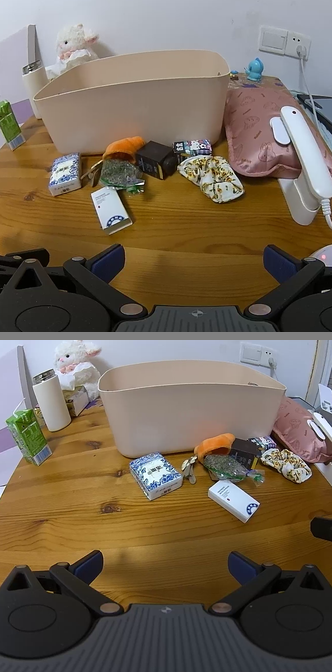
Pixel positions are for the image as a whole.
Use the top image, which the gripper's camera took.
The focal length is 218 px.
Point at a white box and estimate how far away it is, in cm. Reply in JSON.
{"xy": [110, 210], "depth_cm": 23.2}
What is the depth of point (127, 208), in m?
0.253
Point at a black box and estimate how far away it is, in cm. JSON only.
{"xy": [155, 162], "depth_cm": 26.6}
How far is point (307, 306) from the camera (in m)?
0.055
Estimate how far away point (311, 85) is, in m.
0.629
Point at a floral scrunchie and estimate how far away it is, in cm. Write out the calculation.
Location: (213, 178)
Endpoints: (201, 190), (226, 160)
Apparent size = sqrt((226 - 201)**2 + (190 - 160)**2) = 39 px
Actual size ~ 4.9 cm
Distance from the camera = focal length * actual size / apparent size = 218 * 4.9 / 39 = 27.4 cm
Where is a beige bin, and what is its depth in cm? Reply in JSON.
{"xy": [140, 99], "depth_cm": 24.3}
